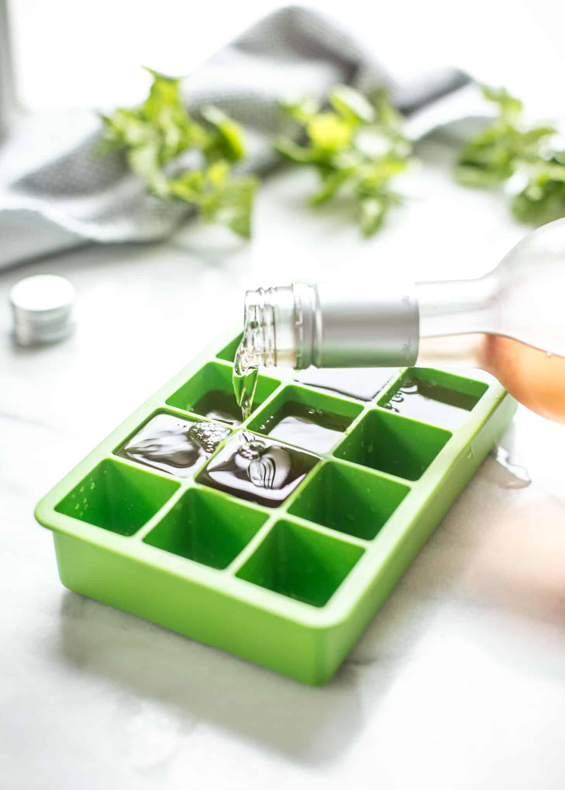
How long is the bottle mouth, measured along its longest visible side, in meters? 0.027 m
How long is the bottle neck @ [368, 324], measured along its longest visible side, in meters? 0.082 m
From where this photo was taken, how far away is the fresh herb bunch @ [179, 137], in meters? 0.703 m
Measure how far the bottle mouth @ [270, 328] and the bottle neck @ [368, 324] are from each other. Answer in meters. 0.034 m
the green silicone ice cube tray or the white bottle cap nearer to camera The green silicone ice cube tray
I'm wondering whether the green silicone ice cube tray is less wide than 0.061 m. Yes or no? No
